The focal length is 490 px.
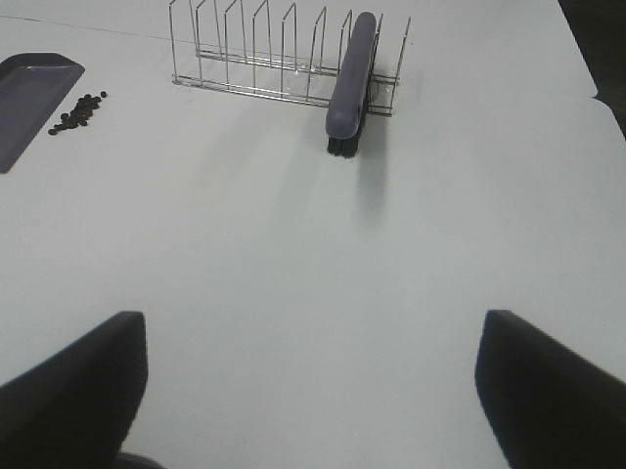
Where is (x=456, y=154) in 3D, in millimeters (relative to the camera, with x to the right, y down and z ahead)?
(172, -76, 589)

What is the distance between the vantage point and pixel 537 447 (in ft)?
0.31

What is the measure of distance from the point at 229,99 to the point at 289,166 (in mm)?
156

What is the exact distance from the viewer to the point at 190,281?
433 millimetres

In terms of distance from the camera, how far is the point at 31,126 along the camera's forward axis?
570mm

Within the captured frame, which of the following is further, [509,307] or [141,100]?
[141,100]

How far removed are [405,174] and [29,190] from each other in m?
0.40

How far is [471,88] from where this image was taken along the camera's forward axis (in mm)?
699

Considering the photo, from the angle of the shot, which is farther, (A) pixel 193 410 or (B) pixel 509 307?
(B) pixel 509 307

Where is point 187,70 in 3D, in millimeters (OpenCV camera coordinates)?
(-174, -204, 681)

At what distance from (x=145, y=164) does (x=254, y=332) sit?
0.25 m

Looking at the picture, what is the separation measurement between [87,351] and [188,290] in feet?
1.12

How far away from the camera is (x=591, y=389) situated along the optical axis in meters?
0.08

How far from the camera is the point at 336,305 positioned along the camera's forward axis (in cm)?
42.6

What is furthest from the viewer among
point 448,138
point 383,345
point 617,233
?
point 448,138

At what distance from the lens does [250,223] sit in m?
0.49

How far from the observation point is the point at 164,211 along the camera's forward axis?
49.2cm

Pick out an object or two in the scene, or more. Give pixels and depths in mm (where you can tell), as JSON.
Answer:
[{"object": "wire rack", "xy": [283, 54]}, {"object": "beans", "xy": [78, 112], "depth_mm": 594}, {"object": "brush", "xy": [350, 84], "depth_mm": 482}]
